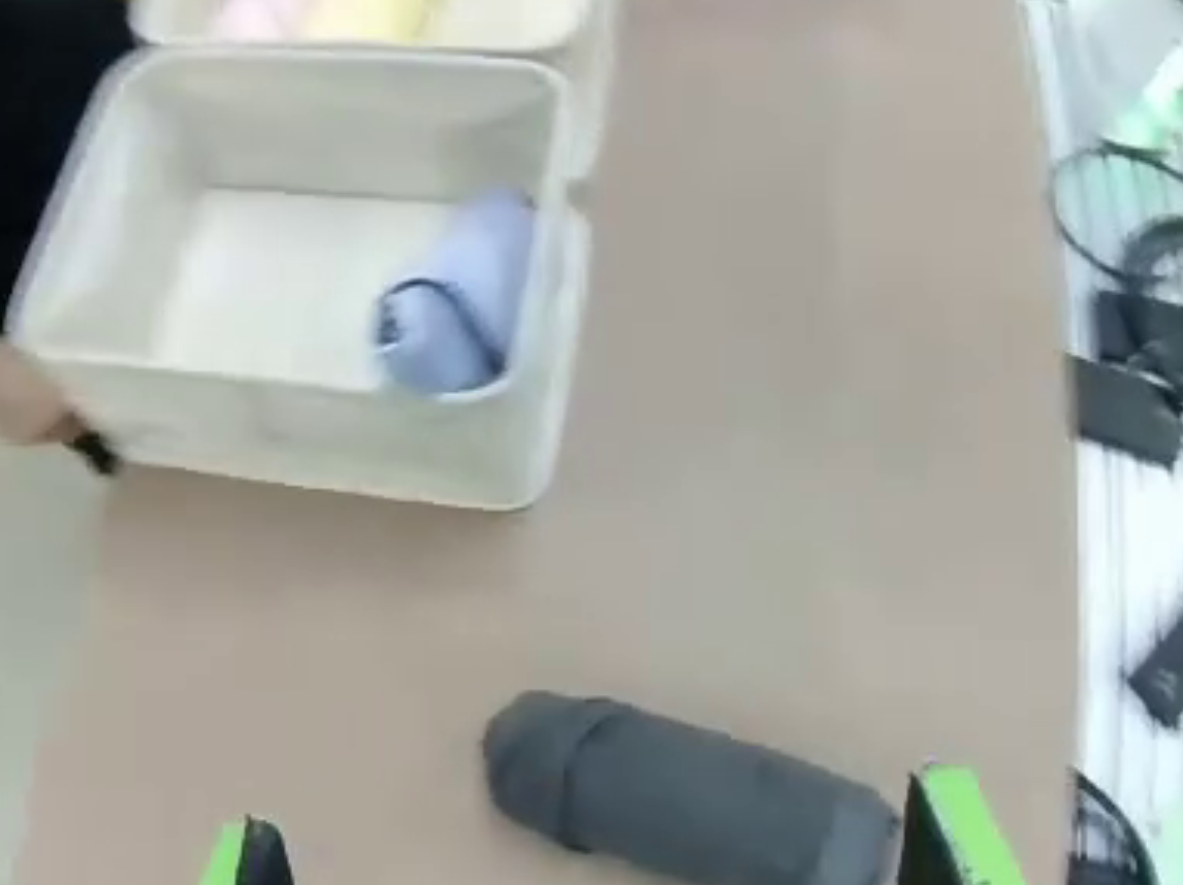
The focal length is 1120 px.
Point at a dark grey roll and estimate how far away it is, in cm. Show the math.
Pixel: (689, 815)
Endpoints: (660, 876), (713, 731)
Apparent size = √((713 − 660)² + (876 − 731)²) = 154 px
Physical size ≈ 7.7 cm
Distance = focal length × physical size / apparent size = 1120 × 7.7 / 154 = 56.0 cm
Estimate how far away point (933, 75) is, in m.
0.739
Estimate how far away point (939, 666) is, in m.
0.597
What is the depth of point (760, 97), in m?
0.743
